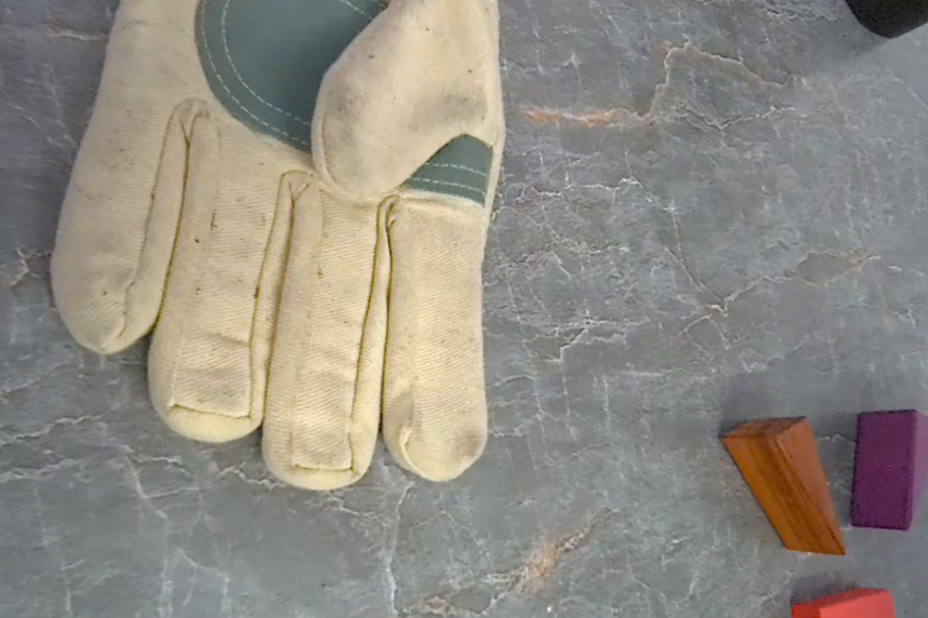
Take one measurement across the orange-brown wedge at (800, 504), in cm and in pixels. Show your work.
Actual span ~ 6.7 cm
Endpoints: (759, 420), (826, 555)
Span in pixels = sqrt((826 - 759)**2 + (555 - 420)**2) = 151 px
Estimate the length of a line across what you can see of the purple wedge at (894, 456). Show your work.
Actual span ~ 5.7 cm
Endpoints: (890, 530), (898, 409)
Span in pixels = sqrt((898 - 890)**2 + (530 - 409)**2) = 121 px
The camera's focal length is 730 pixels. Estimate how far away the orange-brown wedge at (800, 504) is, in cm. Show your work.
Depth = focal length * actual span / span in pixels = 730 * 6.7 / 151 = 32.4 cm
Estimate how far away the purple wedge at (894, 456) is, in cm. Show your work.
Depth = focal length * actual span / span in pixels = 730 * 5.7 / 121 = 34.4 cm
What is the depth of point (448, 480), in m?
0.256
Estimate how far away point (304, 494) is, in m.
0.229
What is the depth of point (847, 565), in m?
0.368
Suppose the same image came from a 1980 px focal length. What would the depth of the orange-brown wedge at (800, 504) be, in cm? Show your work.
Depth = focal length * actual span / span in pixels = 1980 * 6.7 / 151 = 87.9 cm
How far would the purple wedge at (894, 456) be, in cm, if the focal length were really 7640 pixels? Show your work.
Depth = focal length * actual span / span in pixels = 7640 * 5.7 / 121 = 359.9 cm
